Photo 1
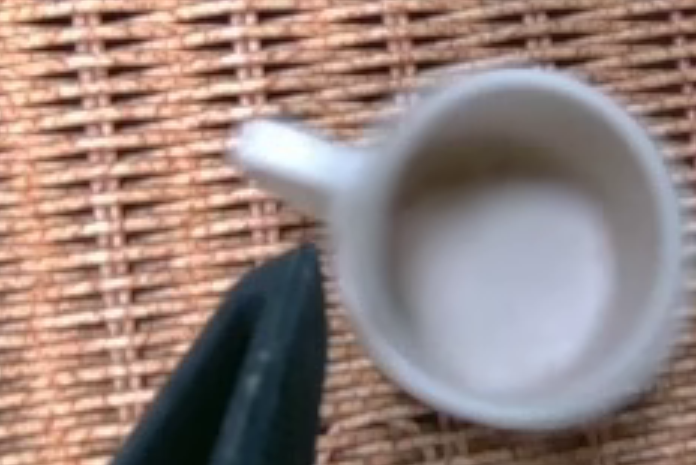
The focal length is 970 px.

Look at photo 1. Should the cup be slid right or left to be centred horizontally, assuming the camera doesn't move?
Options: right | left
left
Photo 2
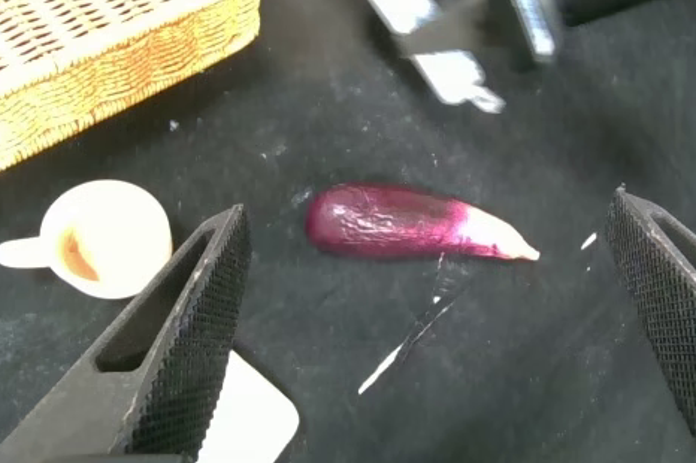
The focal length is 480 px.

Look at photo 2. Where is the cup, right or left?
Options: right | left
left
